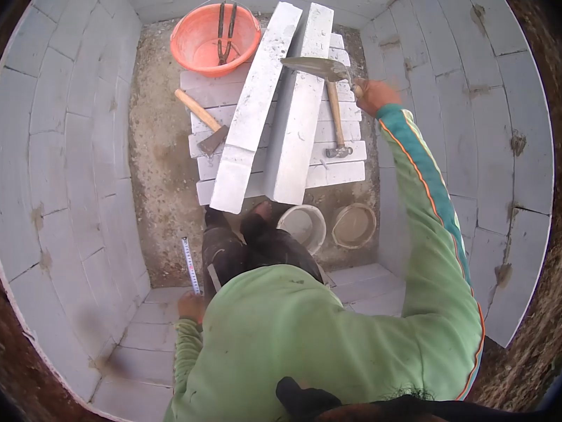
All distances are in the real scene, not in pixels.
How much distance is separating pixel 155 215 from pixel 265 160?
2.874 feet

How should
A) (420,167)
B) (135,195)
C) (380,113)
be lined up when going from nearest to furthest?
(420,167)
(380,113)
(135,195)

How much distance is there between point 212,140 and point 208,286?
41.9 cm

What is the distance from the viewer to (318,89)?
465mm

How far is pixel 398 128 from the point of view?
36.1cm

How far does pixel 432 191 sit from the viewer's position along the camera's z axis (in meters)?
0.303

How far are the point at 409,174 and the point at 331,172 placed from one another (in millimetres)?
393

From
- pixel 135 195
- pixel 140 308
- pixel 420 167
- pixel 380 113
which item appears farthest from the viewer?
pixel 135 195

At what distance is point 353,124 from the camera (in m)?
0.710

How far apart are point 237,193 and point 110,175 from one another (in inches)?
32.68

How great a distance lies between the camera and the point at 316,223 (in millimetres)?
1265

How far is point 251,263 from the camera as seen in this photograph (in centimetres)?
56.0

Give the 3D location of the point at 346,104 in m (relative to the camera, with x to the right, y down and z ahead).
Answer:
(0.240, -0.388, 0.694)

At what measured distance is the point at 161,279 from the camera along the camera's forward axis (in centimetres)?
119.6

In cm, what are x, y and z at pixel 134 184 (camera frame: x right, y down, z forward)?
(-86.3, -15.1, 106.0)

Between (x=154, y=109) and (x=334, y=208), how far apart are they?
1.284m

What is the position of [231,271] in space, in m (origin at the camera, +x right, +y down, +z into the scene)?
(-0.130, 0.157, 0.540)

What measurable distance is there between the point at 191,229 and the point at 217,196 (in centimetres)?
82.2

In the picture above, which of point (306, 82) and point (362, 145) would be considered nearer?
point (306, 82)

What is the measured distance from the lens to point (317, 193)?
52.02 inches

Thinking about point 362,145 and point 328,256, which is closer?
point 362,145

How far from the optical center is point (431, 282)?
9.14 inches
